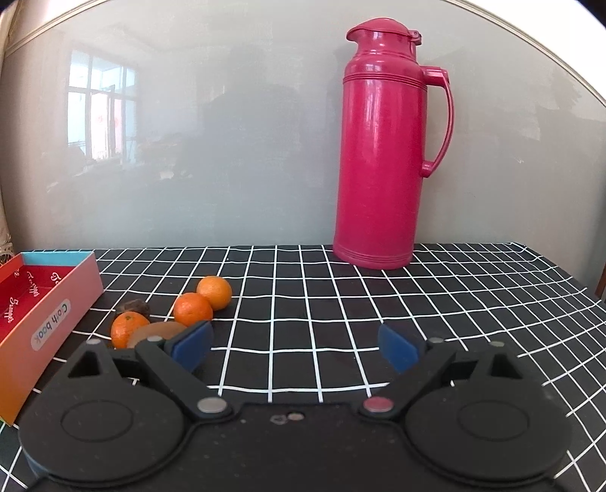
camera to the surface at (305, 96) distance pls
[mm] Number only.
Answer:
419
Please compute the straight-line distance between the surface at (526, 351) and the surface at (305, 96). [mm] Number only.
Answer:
488
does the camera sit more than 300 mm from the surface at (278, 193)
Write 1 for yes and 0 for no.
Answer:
1
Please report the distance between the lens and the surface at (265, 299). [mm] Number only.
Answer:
330
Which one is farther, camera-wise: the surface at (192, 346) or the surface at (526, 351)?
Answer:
surface at (526, 351)
